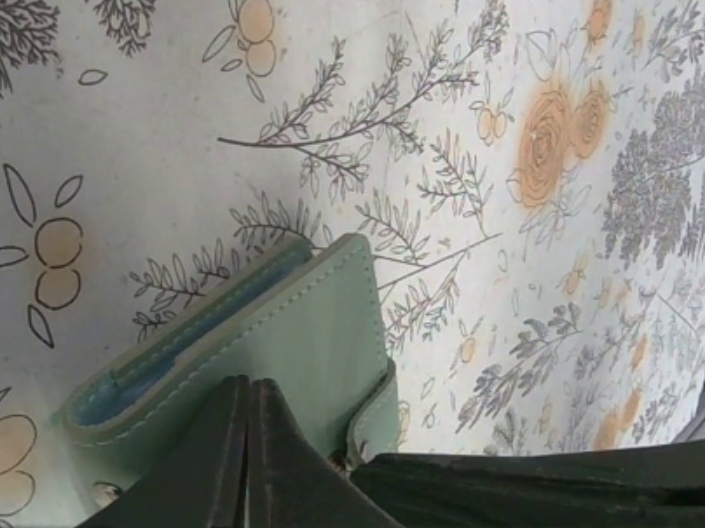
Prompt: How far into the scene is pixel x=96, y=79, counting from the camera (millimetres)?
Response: Somewhere near 124 mm.

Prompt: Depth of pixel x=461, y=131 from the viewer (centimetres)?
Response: Somewhere near 22.8 cm.

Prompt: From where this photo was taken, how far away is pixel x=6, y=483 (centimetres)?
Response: Roughly 12.4 cm.

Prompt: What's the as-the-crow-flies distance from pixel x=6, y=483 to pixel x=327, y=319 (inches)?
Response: It's about 2.9 in.

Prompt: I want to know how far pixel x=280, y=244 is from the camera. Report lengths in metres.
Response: Estimated at 0.170 m.

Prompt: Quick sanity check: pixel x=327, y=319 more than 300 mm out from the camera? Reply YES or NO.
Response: NO.

